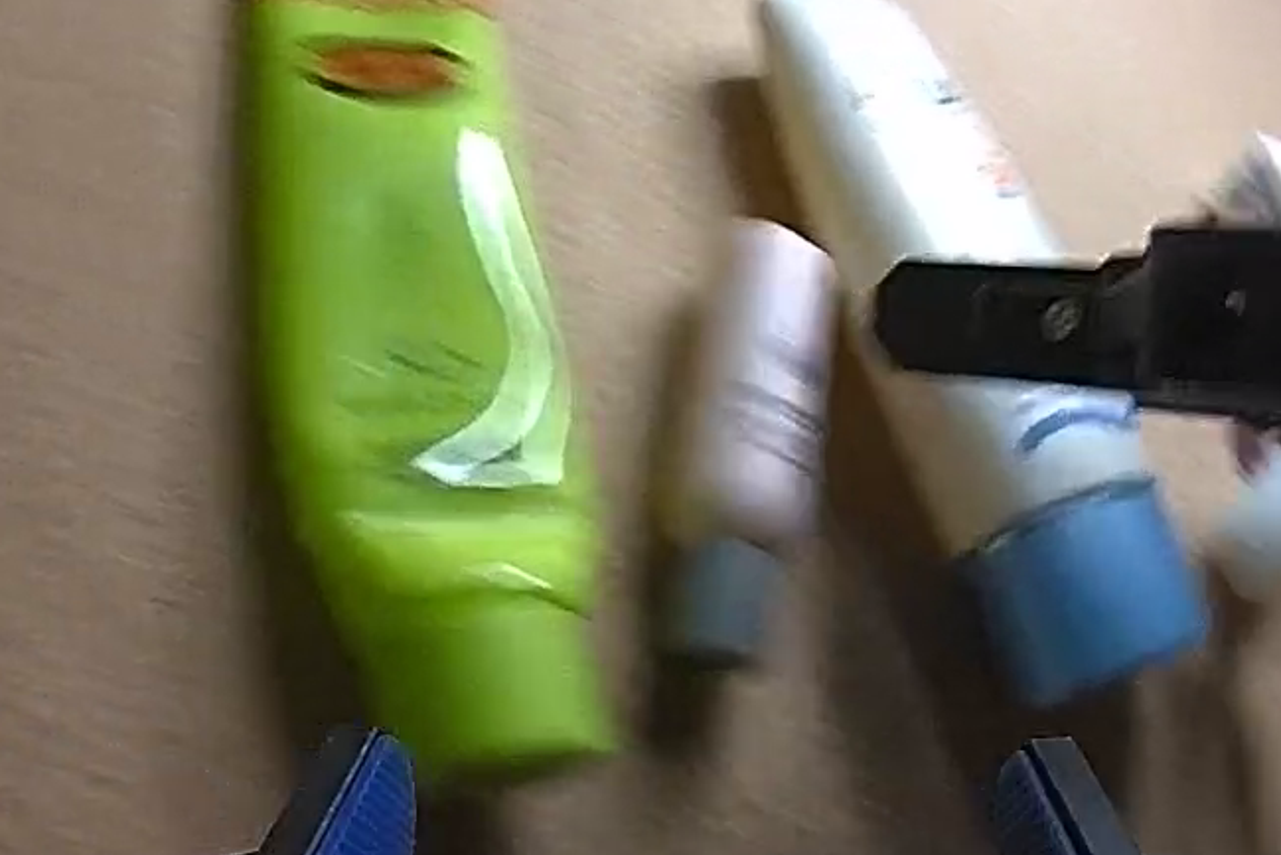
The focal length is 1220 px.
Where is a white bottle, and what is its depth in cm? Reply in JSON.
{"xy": [739, 486], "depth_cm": 18.1}
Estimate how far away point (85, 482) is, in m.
0.157
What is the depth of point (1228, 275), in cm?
14.1
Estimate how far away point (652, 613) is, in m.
0.185
